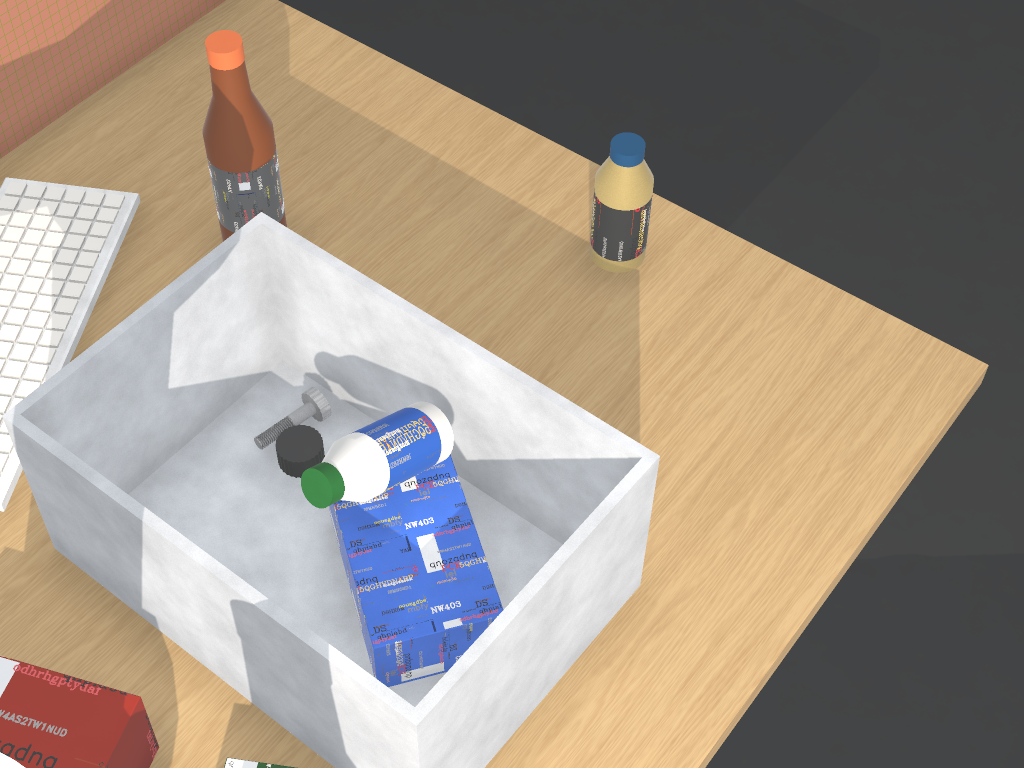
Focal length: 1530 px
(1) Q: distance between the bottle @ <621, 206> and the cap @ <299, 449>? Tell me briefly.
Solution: Straight line: 1.2 ft.
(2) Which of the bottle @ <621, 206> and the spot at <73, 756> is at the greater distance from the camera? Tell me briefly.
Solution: The farther one is the bottle @ <621, 206>.
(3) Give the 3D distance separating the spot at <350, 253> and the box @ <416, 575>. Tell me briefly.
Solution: Around 1.3 ft, point to point.
